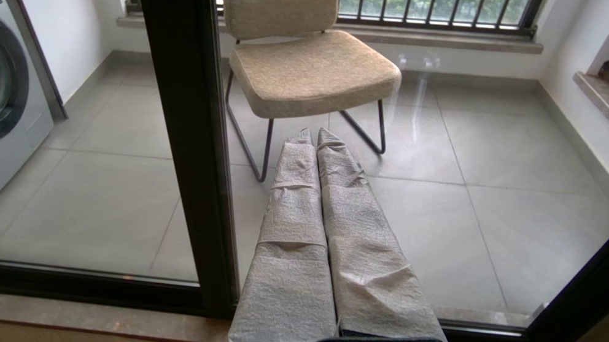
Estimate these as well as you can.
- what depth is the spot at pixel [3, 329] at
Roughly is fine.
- 4 ft
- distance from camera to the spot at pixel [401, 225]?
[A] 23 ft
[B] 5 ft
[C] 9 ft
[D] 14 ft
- [B] 5 ft
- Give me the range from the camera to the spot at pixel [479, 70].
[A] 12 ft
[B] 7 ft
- [B] 7 ft
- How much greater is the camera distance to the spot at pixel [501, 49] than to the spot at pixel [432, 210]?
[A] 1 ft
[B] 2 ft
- [B] 2 ft
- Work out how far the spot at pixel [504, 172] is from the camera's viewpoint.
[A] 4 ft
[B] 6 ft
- [B] 6 ft
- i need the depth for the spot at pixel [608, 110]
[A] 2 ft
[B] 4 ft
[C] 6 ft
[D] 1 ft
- [C] 6 ft
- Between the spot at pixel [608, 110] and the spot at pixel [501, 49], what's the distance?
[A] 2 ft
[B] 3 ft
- [A] 2 ft
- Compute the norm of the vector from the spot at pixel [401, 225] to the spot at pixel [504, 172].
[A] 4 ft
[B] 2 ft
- [B] 2 ft
